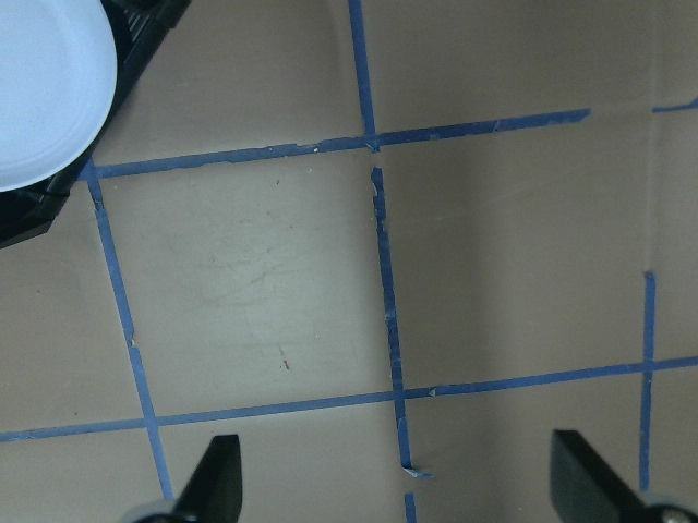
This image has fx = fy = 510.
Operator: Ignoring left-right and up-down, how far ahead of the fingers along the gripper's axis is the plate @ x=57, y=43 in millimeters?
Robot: 251 mm
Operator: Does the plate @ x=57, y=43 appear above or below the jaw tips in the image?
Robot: above
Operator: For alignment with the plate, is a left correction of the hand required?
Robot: yes
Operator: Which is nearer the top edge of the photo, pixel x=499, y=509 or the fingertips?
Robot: the fingertips
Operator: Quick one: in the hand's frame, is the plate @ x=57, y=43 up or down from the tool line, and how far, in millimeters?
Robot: up 201 mm
